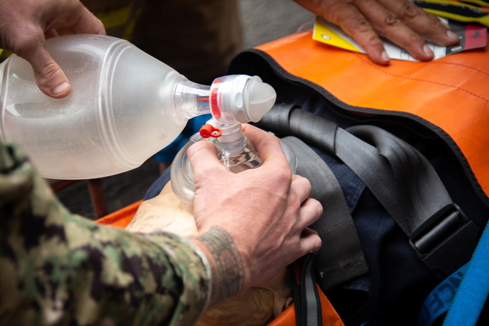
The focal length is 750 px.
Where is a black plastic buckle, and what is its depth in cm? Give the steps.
Position in the image: (445, 241)
Edge pixels: (427, 266), (465, 214)
Size in the image = sqrt((465 - 427)^2 + (266 - 214)^2) = 64 px
True size: about 5.0 cm
Depth = focal length * true size / size in the image = 750 * 5.0 / 64 = 58.6 cm
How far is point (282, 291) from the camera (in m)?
0.568
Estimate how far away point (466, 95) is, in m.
0.635
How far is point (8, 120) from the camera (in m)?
0.621
